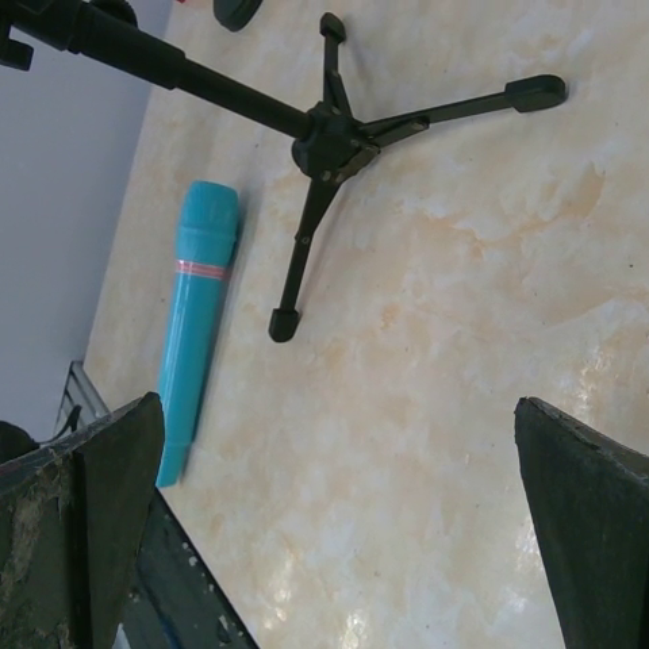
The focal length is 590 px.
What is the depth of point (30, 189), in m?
0.736
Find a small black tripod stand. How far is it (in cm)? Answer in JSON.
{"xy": [85, 27], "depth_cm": 23.2}
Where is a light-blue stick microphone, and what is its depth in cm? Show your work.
Pixel: (208, 217)
Opposite edges: (164, 485), (215, 184)
Span in the image = √((215 − 164)² + (485 − 184)²) = 305 px
Real span ≈ 23.3 cm
Depth = focal length × real span ÷ span in the image = 590 × 23.3 ÷ 305 = 45.1 cm
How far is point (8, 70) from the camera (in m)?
0.694
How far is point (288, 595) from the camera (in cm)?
32.5
